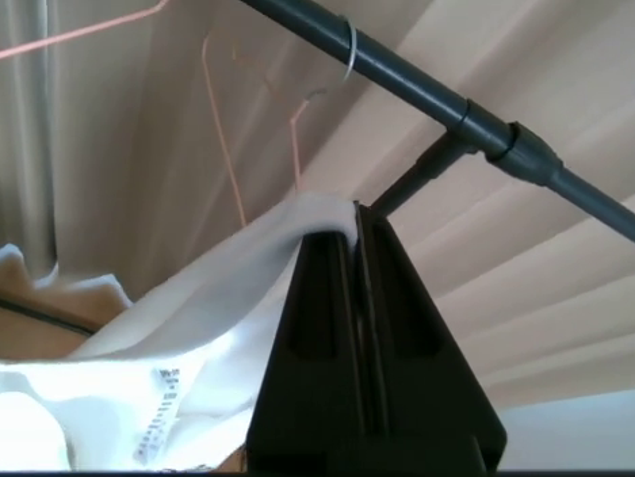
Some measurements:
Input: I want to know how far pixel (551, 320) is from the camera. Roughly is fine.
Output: 883 millimetres, roughly.
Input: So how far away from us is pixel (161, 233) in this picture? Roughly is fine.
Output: Roughly 961 millimetres.
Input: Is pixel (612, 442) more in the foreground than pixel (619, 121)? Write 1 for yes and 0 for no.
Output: 0
